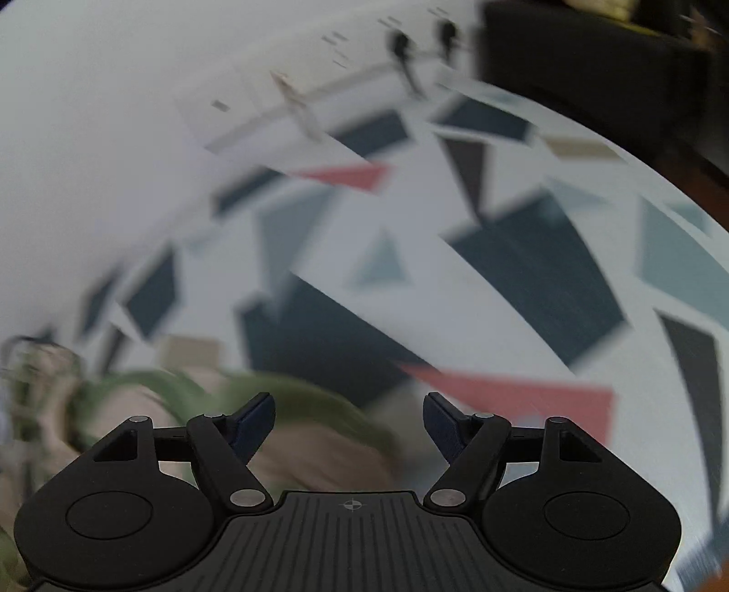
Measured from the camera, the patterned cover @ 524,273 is 216 mm away.
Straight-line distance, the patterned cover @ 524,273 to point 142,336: 345 mm.
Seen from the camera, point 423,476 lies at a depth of 168 mm.
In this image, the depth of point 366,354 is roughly 219 mm.
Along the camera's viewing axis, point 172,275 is 339 mm out.
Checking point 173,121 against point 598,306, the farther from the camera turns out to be point 173,121.
